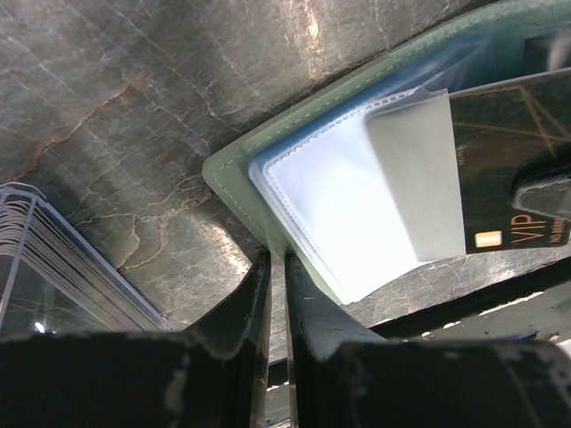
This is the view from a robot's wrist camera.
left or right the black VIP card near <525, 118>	right
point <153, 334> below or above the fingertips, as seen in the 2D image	below
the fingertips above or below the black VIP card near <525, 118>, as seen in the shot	below
